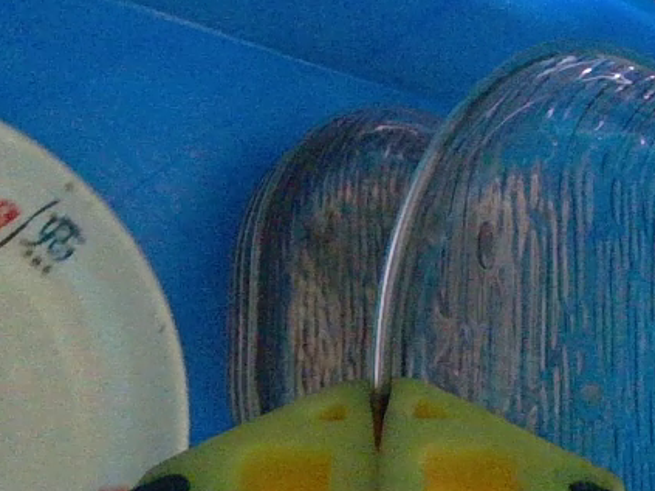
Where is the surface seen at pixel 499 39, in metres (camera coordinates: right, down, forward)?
(0.062, -0.074, 0.208)

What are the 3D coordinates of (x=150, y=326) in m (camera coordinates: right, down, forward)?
(-0.041, 0.018, 0.145)

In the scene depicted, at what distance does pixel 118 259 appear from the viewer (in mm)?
144

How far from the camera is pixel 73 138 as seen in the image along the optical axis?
179 mm

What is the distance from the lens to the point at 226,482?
0.066 m

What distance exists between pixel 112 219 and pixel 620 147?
0.417 feet

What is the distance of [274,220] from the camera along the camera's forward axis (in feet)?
0.583

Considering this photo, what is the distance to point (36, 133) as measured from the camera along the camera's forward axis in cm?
17.4

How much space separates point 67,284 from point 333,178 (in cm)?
8.3

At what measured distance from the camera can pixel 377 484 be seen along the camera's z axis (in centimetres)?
6.6

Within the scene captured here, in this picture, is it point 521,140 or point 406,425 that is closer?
point 406,425

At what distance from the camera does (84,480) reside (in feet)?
0.471

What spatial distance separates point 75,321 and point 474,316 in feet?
0.303

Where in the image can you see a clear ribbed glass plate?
(601, 304)

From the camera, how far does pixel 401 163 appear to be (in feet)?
0.662

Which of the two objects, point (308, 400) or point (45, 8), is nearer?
point (308, 400)

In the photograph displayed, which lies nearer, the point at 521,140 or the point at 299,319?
the point at 521,140

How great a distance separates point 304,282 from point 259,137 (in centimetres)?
5.9
